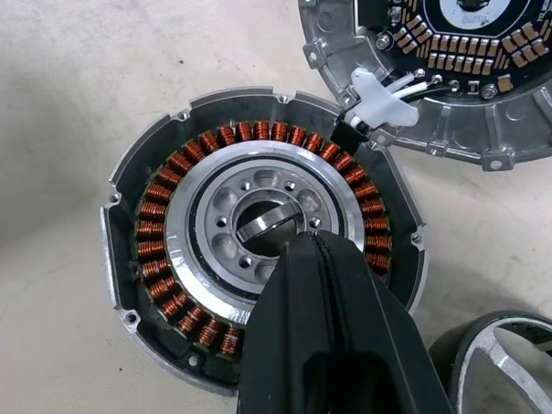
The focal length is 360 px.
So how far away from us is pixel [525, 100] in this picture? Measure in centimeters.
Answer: Pixel [525, 100] sits about 9.3 cm away.
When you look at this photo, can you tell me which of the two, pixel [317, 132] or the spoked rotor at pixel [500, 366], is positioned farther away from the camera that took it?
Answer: Farther: pixel [317, 132]
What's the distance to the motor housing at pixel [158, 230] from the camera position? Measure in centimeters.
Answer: The depth is 10.6 cm.
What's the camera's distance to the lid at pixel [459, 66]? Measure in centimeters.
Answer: It's about 9.8 cm away.
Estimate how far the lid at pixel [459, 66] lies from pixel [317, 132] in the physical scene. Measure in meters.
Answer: 0.049 m
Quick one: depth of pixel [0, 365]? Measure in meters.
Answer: Close to 0.105 m.
